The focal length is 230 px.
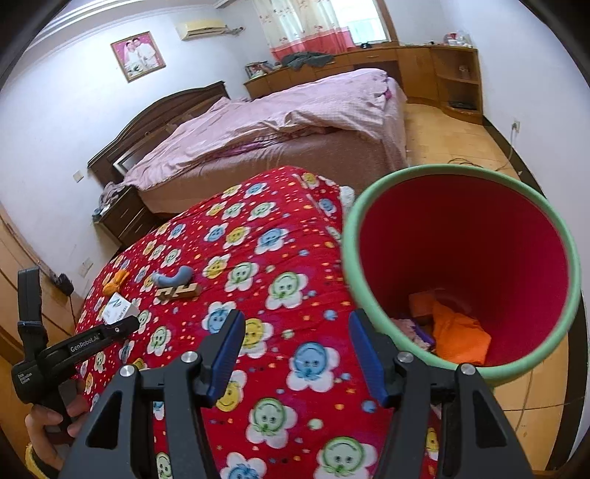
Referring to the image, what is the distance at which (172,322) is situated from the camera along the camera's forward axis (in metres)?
0.222

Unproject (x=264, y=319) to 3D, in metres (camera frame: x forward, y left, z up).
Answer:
(0.186, 0.027, -0.054)

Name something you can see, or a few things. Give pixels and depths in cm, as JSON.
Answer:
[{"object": "red bin", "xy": [350, 236], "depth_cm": 19.1}]

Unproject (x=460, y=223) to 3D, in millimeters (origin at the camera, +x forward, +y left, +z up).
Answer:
(243, -221, 44)

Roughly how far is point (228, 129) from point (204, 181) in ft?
1.554

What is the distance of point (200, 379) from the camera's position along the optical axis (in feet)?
0.222

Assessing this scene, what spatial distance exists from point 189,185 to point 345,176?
0.901 metres

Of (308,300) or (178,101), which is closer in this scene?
(308,300)

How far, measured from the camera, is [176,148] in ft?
5.133

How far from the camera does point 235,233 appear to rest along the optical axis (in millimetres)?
291

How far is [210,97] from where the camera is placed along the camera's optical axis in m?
2.257

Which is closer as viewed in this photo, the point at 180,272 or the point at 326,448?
the point at 326,448

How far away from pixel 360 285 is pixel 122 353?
0.301 meters

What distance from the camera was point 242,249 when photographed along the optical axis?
259mm

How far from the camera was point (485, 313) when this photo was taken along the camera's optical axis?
10.36 inches

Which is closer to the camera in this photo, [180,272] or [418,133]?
[180,272]

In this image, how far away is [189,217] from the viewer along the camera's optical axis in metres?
0.386

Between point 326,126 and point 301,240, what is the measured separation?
63.2cm
